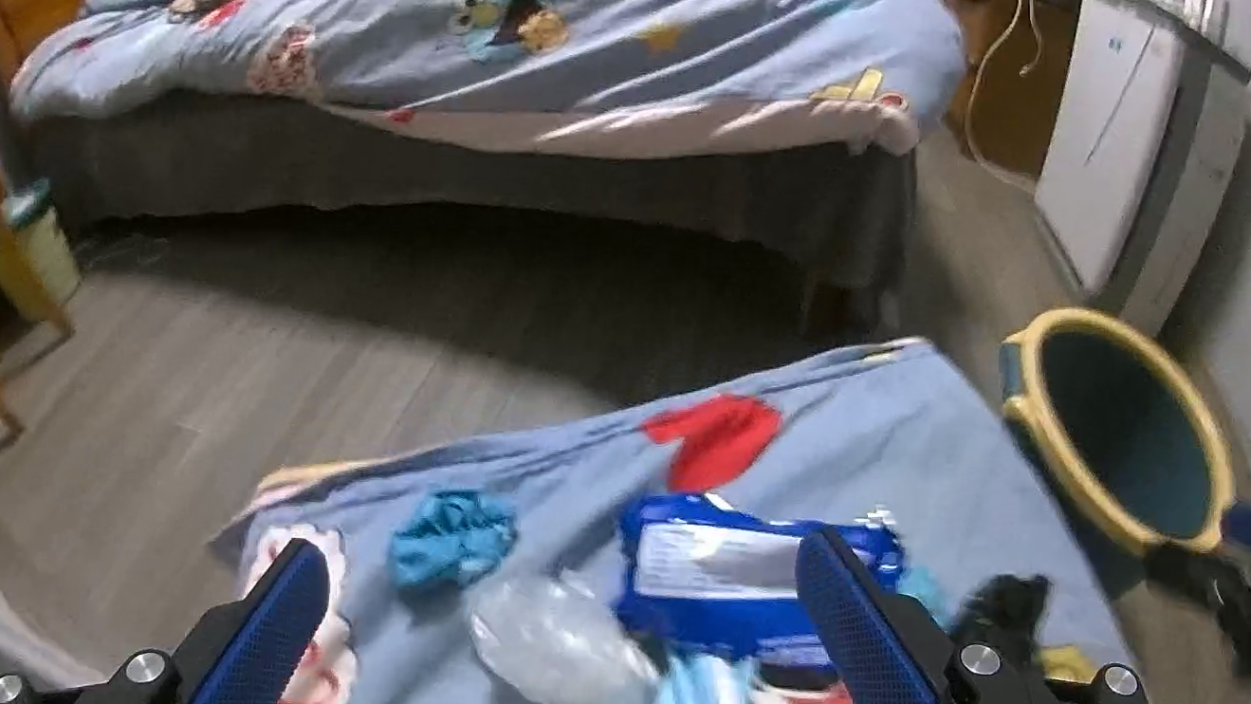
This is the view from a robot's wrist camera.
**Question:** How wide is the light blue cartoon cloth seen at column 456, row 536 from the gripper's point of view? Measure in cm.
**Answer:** 5 centimetres

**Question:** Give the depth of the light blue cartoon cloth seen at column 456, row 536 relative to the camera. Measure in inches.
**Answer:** 11 inches

